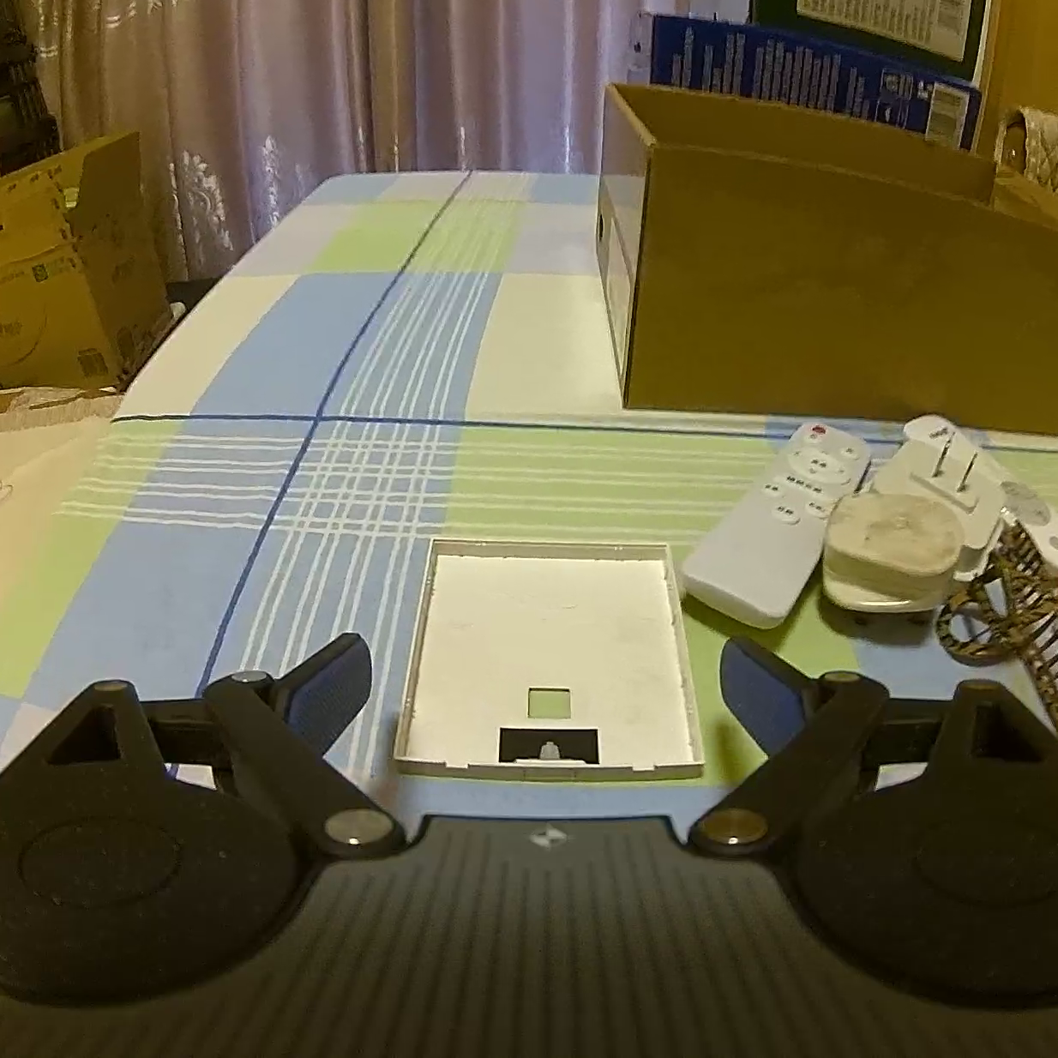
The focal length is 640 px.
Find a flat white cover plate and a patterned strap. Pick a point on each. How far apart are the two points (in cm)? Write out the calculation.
Flat white cover plate: at (550, 630), depth ≈ 20.8 cm
Patterned strap: at (1018, 622), depth ≈ 18.4 cm
Gap across the image ≈ 17.1 cm
Depth gap = 20.8 − 18.4 = 2.4 cm
Total distance = √(gap across the image² + depth gap²) = √(17.1² + 2.4²) = 17.3 cm
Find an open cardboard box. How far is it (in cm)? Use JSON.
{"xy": [863, 313], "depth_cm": 26.4}
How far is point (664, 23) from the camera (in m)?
0.368
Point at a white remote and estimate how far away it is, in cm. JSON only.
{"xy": [778, 536], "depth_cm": 22.0}
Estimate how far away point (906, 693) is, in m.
0.188
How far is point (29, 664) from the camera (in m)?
0.176
